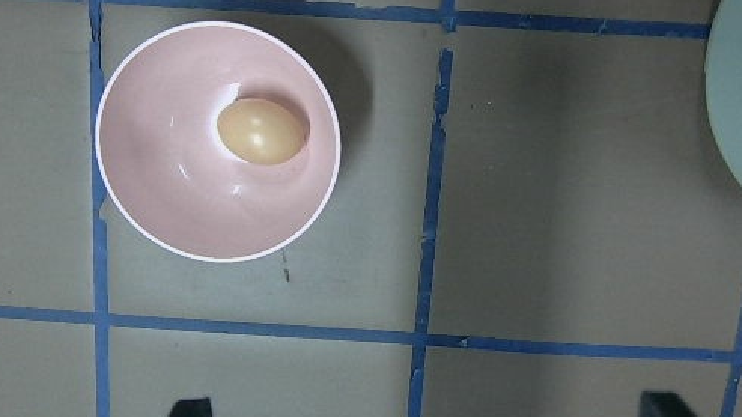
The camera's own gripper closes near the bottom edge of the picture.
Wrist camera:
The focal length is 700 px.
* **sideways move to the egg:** left by 83 millimetres
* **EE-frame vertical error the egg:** up by 46 millimetres
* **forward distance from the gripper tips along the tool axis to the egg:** 298 millimetres
